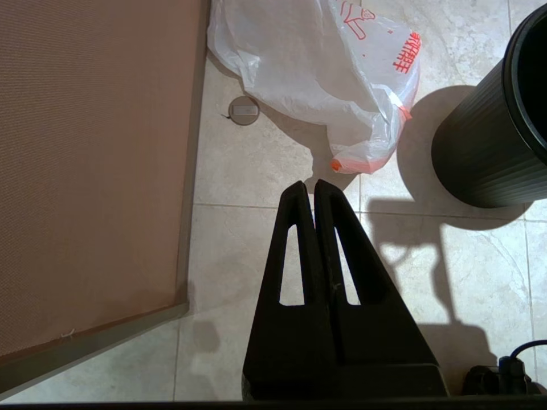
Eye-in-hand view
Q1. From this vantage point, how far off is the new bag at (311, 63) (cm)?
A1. about 59 centimeters

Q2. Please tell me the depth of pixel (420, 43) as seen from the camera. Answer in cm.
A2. about 69 centimeters

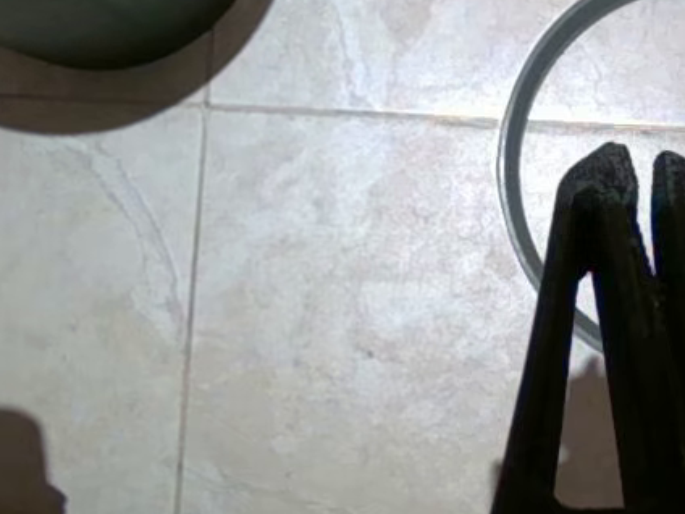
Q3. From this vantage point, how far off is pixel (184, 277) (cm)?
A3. about 66 centimeters

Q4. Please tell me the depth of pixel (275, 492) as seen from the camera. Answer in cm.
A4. about 64 centimeters

